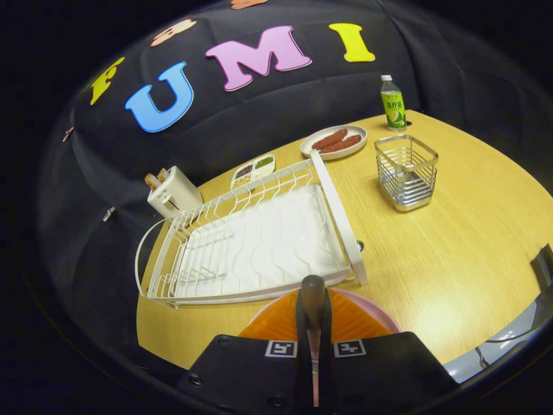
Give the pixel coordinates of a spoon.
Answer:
[312, 299]

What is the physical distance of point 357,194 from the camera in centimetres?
31.6

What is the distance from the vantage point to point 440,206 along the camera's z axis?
207mm

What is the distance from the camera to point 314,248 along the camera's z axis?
0.268 meters

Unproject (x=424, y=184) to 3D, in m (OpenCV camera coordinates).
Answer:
(0.207, -0.041, 0.207)

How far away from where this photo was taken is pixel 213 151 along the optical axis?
2.305 ft

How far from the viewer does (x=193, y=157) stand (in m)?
0.704

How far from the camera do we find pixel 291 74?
0.536 meters

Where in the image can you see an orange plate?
(359, 323)

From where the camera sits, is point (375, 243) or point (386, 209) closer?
point (375, 243)

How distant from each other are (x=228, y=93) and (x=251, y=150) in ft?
0.931

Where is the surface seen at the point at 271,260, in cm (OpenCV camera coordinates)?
(-1.0, 9.5, 28.8)

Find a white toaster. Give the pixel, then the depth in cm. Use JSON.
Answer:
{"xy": [172, 193], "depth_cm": 47.9}

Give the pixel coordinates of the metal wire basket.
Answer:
(405,173)

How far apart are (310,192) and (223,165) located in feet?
1.634

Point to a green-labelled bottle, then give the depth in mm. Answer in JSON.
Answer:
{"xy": [393, 104], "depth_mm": 359}

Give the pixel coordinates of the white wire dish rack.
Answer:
[339,212]

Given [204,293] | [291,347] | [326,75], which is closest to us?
[291,347]

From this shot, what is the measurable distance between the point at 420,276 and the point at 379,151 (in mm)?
208

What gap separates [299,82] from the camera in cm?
55.9

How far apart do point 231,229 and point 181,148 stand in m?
0.509

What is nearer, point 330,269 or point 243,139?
point 330,269

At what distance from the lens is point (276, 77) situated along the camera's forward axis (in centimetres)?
54.1
